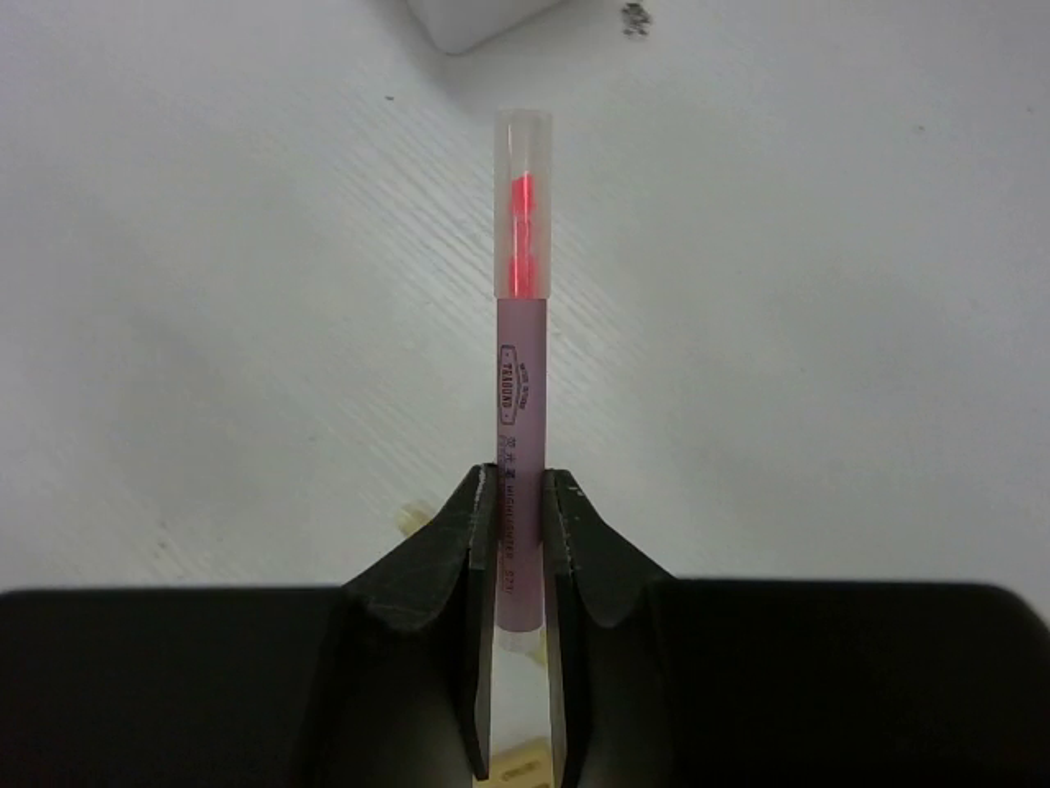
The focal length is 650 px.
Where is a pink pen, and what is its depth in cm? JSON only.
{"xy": [515, 409], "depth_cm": 13.7}
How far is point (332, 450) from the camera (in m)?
0.27
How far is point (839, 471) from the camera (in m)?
0.26
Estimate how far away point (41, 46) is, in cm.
30.4
